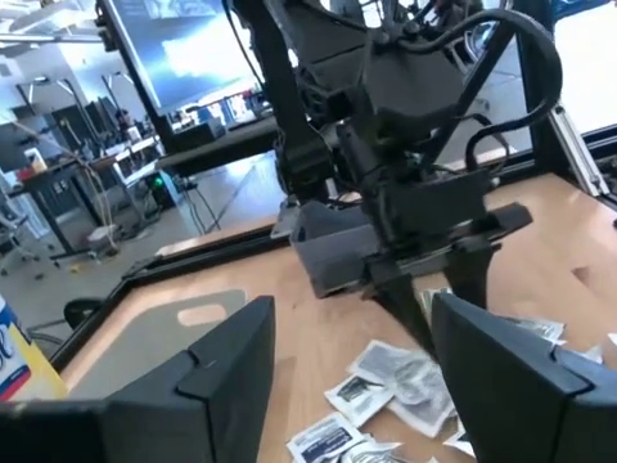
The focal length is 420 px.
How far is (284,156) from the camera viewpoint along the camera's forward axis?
61.8 cm

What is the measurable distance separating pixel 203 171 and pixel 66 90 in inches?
166.63

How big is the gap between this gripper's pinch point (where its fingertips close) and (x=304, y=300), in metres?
0.415

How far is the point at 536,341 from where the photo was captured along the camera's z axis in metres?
0.076

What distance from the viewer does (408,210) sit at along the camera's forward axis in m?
0.287

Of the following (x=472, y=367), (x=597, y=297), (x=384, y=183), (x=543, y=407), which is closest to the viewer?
(x=543, y=407)

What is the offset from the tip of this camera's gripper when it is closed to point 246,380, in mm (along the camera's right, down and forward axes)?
(-22, 7, -33)

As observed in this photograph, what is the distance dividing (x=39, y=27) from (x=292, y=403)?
17.706 ft

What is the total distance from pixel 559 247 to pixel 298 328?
29.5cm

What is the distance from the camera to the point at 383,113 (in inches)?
10.62

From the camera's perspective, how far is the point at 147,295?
0.707 m

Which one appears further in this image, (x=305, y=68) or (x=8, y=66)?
(x=8, y=66)

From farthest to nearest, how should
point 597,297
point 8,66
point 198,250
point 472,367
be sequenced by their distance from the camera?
point 8,66, point 198,250, point 597,297, point 472,367

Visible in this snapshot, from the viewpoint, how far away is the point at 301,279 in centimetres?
57.0

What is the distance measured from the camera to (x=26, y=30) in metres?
4.318

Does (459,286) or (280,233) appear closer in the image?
(459,286)

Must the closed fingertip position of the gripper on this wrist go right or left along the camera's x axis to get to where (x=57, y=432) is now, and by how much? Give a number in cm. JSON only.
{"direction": "left", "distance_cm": 3.3}

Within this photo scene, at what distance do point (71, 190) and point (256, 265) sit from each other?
4.584 meters

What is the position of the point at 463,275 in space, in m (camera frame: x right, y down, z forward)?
(0.121, 0.035, 0.322)

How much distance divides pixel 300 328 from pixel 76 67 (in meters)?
5.087

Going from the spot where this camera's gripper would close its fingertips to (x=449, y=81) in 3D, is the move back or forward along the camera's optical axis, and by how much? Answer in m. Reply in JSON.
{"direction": "forward", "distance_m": 0.161}

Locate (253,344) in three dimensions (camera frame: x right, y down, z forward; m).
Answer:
(-0.011, 0.022, 0.081)

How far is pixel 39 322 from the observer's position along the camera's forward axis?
9.748ft

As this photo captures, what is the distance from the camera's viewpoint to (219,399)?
6.2 centimetres

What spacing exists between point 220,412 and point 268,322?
29 millimetres

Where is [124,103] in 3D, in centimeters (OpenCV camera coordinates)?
(-207.7, -144.0, 469.7)
